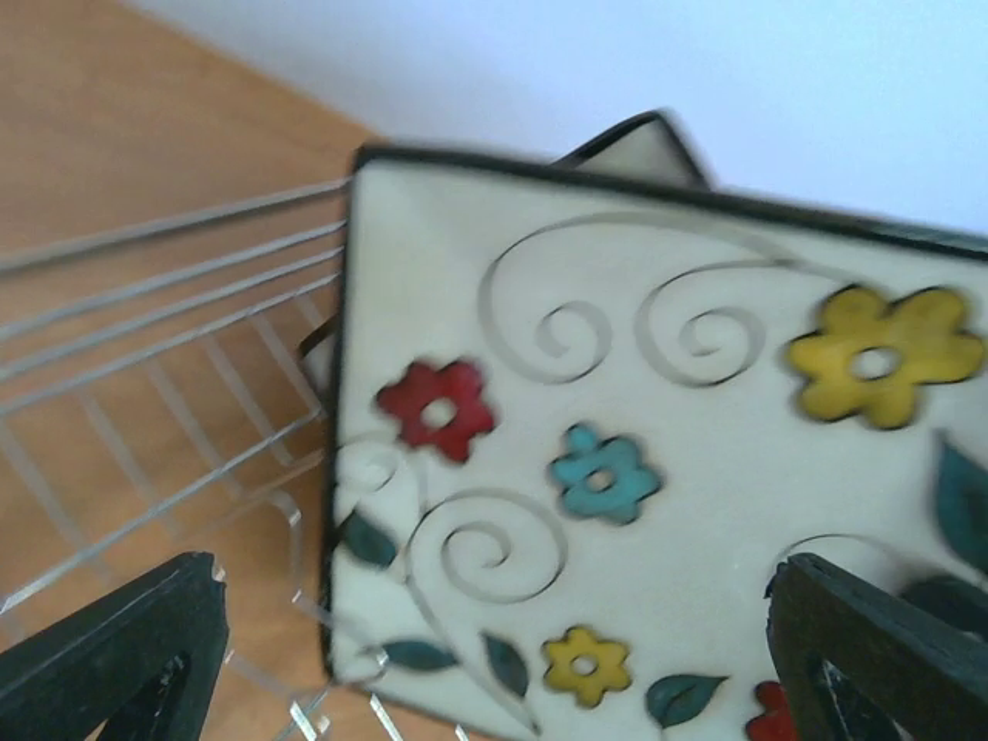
(1) I want to know the distance between the gripper fingertips and the square plate at pixel x=619, y=392. (Unit: cm)
Solution: About 9.9 centimetres straight-line.
